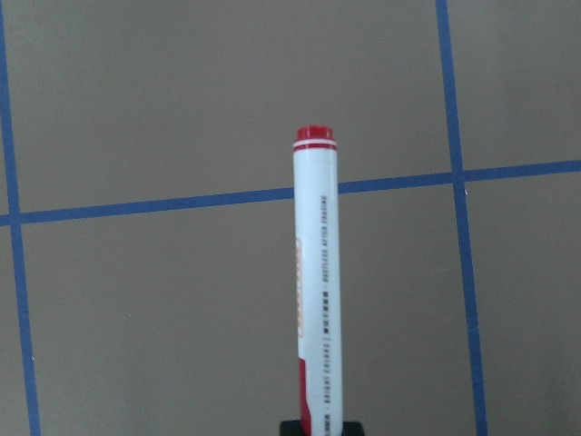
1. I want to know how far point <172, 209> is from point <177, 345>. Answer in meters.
0.125 meters.
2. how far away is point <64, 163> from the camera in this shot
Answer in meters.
0.389 meters.
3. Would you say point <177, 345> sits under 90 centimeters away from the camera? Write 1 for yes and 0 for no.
1
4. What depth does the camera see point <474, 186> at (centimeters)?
37.8 centimeters.
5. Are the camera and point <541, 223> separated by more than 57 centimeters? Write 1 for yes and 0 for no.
0
